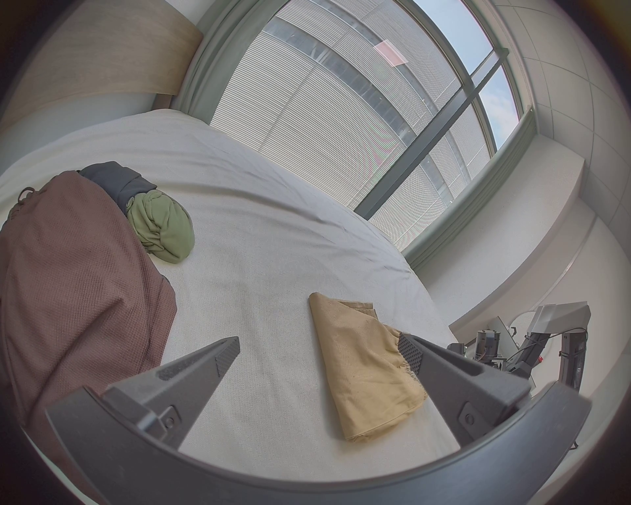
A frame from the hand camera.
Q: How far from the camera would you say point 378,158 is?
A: 1229 millimetres
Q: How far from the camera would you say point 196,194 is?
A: 322 millimetres
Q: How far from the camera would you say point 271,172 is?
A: 762 millimetres
